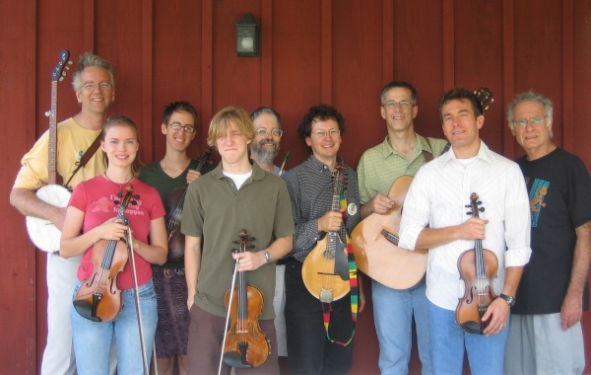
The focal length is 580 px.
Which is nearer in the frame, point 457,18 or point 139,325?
point 139,325

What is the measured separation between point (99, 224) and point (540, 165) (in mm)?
2519

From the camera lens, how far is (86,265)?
9.95 ft

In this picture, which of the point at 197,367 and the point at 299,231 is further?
the point at 299,231

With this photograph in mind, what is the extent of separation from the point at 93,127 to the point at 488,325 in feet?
8.70

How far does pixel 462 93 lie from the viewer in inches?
127

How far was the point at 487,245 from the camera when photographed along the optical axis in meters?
3.01

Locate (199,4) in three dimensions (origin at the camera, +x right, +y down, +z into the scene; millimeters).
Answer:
(-709, -1350, 4289)

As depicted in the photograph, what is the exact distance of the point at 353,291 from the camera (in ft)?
11.4

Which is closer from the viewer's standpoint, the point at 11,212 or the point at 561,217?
the point at 561,217

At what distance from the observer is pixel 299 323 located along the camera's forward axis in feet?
11.5

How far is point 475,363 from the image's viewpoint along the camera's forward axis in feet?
9.88

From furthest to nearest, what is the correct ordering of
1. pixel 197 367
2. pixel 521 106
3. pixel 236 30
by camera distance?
1. pixel 236 30
2. pixel 521 106
3. pixel 197 367

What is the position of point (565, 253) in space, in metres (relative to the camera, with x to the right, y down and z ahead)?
(1.54, 0.37, 3.32)

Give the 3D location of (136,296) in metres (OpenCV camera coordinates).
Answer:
(-0.82, 0.56, 2.98)

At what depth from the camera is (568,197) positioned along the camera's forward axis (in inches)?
130

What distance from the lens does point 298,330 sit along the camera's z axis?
352 cm

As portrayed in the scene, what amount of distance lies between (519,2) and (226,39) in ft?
7.33

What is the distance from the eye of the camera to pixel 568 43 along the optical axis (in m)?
4.32

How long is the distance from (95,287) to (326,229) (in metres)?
1.31

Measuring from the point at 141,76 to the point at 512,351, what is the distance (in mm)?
3120

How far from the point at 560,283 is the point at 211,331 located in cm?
198

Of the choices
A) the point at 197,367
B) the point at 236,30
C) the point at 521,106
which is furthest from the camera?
the point at 236,30
